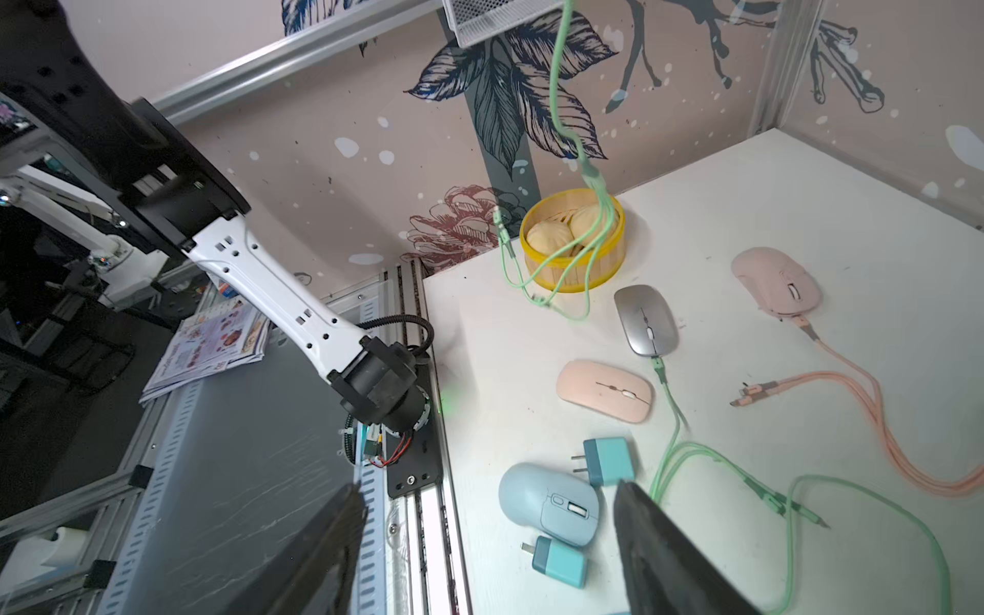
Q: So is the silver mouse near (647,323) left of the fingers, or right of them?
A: right
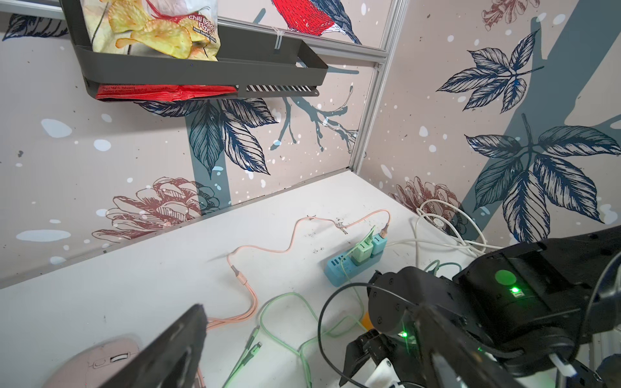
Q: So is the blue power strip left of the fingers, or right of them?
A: right
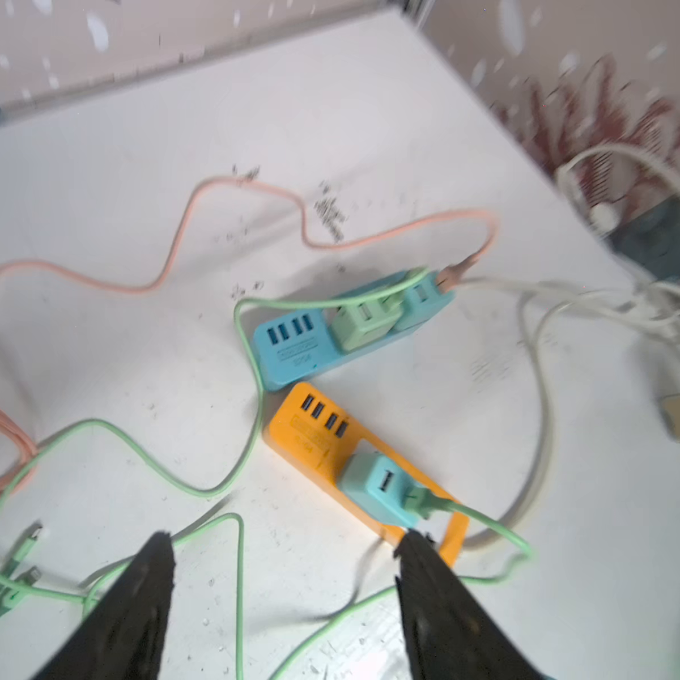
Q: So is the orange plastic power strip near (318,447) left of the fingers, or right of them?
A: right
